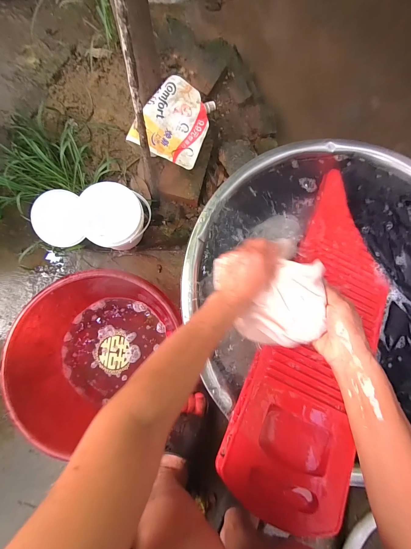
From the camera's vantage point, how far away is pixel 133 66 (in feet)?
1.275

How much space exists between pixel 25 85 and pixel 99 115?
0.865ft

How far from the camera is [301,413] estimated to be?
40.9 cm

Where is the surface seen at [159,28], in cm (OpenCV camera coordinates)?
(-12.4, -66.7, 65.8)

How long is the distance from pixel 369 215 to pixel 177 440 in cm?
63.2

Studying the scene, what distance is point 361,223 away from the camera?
51.6 cm

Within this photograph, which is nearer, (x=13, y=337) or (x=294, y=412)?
(x=294, y=412)

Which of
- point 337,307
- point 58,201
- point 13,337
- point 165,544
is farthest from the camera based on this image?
point 58,201

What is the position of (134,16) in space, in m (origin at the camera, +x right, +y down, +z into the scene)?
(-0.127, -0.465, 0.437)

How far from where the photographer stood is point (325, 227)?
0.510m

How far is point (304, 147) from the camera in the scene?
52.6 centimetres

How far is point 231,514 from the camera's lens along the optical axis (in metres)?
0.482

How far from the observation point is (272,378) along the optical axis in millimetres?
418

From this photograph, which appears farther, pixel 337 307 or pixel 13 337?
pixel 13 337

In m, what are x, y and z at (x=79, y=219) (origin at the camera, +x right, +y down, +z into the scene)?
(-0.269, -0.118, 0.517)

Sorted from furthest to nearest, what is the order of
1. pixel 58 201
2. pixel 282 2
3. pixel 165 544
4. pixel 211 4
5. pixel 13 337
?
pixel 282 2
pixel 211 4
pixel 58 201
pixel 13 337
pixel 165 544

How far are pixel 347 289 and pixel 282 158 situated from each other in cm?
30.7

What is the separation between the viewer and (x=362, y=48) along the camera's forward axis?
2.998 feet

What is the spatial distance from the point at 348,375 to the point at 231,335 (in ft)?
0.625

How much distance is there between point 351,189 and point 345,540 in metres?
0.764

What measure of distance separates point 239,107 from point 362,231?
0.495 metres

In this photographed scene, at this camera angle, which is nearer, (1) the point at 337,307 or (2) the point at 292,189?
(1) the point at 337,307

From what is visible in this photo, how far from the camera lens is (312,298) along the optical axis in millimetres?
350
